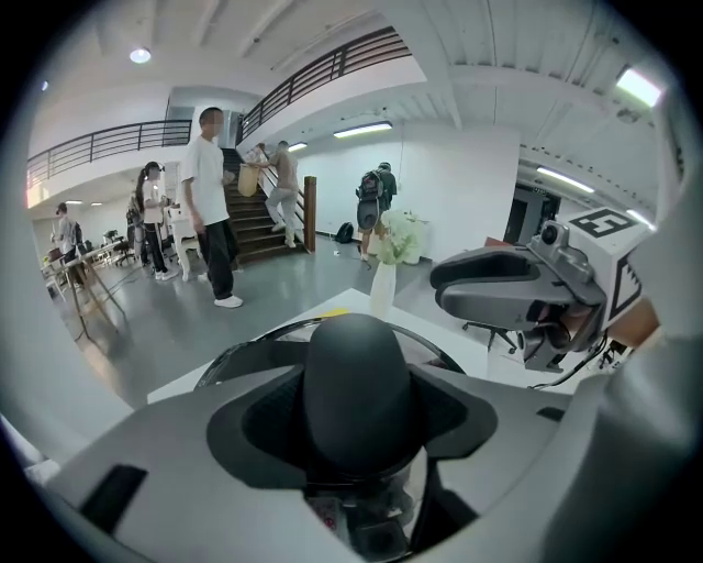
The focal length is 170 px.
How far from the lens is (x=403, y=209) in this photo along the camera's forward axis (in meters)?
2.922

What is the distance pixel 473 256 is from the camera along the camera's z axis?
0.128 m

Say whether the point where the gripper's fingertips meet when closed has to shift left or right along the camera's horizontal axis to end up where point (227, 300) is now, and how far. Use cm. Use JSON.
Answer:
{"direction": "left", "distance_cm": 117.4}

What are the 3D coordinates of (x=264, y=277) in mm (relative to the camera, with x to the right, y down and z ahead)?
(-1118, -80, 1916)

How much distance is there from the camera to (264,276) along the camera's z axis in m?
1.944

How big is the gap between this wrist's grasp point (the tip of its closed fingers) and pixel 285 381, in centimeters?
5.5

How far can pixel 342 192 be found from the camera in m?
3.592

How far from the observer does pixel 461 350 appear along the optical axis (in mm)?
467

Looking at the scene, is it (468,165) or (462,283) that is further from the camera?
(468,165)

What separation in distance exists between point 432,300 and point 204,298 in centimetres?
278.4

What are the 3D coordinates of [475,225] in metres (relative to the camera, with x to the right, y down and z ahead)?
(1.975, -0.952, 2.290)

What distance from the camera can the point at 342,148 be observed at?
10.464ft

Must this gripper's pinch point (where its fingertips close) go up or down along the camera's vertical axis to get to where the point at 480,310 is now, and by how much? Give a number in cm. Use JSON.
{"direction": "up", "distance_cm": 3.5}

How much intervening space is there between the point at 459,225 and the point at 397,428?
312.5 centimetres

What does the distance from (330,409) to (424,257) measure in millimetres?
3253

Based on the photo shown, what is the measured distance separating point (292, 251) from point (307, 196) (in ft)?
3.172

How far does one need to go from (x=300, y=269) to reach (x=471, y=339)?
2.292 meters

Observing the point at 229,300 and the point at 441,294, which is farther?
the point at 229,300

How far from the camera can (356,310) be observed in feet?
2.034

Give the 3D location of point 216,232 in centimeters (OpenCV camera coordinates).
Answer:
(-105.5, -39.6, 103.5)

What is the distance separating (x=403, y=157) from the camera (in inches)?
101.26

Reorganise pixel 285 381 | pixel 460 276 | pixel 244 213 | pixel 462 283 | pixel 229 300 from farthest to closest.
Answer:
1. pixel 244 213
2. pixel 229 300
3. pixel 460 276
4. pixel 462 283
5. pixel 285 381

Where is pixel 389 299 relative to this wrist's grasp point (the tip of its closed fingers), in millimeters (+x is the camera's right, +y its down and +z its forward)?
(99, -6, 388)

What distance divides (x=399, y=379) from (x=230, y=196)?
3984mm

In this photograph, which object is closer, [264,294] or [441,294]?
[441,294]

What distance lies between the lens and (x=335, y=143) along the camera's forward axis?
10.576 ft

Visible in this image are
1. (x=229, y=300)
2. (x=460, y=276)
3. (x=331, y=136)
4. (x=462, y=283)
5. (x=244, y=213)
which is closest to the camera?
(x=462, y=283)
